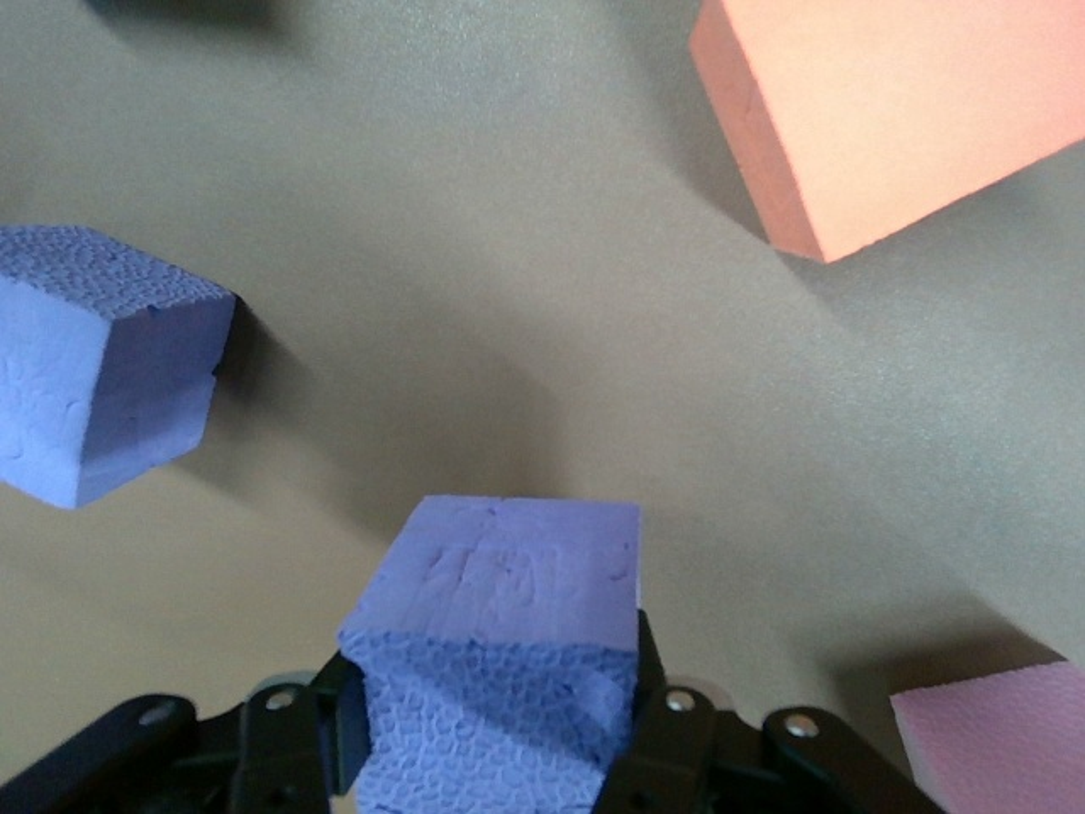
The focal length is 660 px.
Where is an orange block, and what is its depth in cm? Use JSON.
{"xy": [868, 114], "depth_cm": 12.9}
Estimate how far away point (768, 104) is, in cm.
13.1
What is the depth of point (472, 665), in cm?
12.4
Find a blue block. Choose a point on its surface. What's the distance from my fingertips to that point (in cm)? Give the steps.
Where the fingertips would meet: at (506, 663), depth ≈ 16.4 cm
Blue block: at (111, 331), depth ≈ 16.5 cm
Ahead = object depth - fingertip depth = 16.5 - 16.4 = 0.1 cm
Right of the fingertips ≈ -10.1 cm
Down from the fingertips ≈ -8.3 cm
Straight-line distance = √(ahead² + right² + down²) = √(0.1² + (-10.1)² + (-8.3)²) = 13.1 cm
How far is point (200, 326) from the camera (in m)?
0.20
